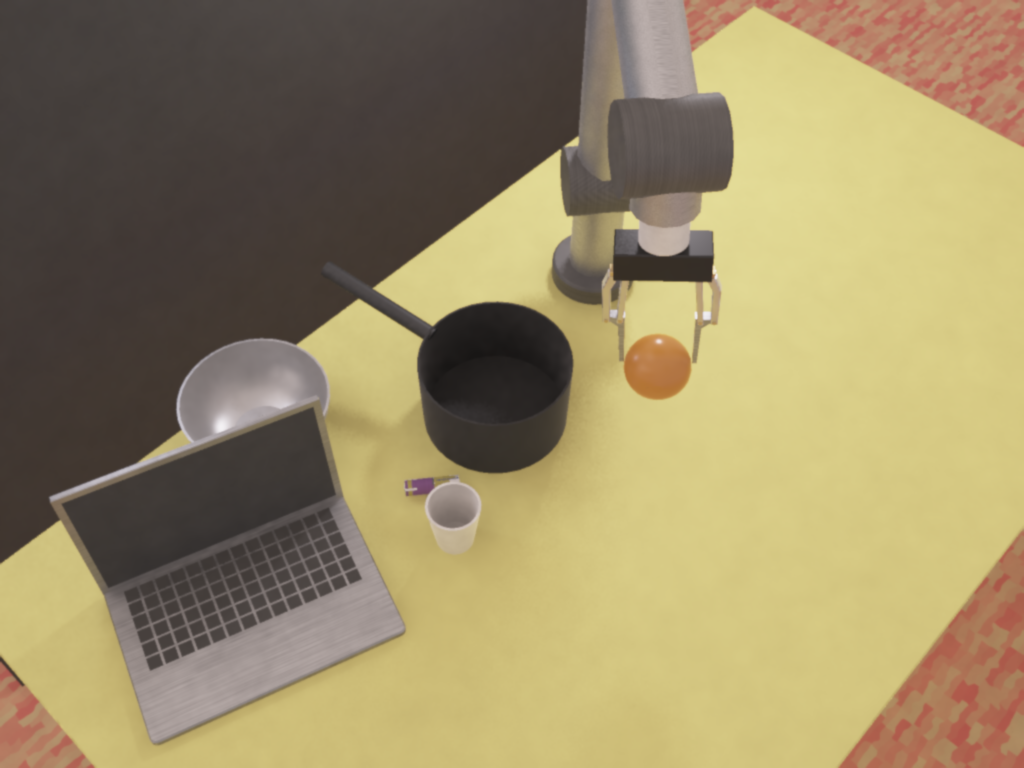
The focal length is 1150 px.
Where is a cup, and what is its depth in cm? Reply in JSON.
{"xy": [453, 513], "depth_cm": 144.7}
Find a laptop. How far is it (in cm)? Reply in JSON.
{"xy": [230, 568], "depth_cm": 140.8}
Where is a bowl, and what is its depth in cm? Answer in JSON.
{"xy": [247, 385], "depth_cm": 156.3}
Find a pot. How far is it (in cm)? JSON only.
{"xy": [485, 378], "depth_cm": 159.3}
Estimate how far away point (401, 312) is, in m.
1.51
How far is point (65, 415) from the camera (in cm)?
179.8
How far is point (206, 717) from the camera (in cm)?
129.9
